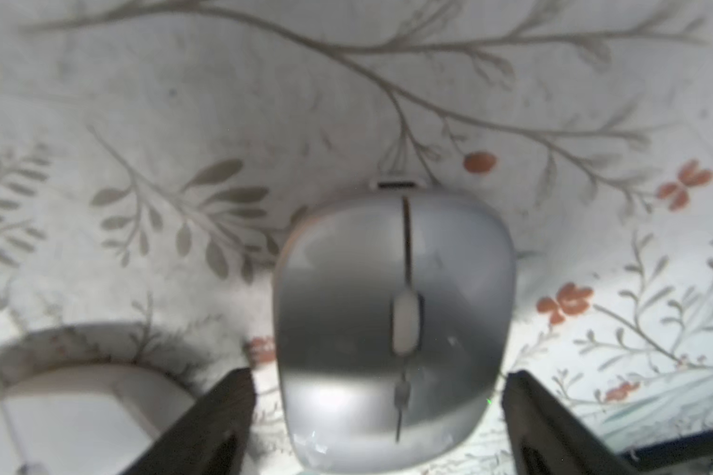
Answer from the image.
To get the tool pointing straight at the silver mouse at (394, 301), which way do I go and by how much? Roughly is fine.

2 mm right, 35 mm up

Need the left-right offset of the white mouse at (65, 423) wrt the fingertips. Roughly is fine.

82 mm left

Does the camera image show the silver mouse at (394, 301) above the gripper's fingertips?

yes

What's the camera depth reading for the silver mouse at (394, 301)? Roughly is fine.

76 mm

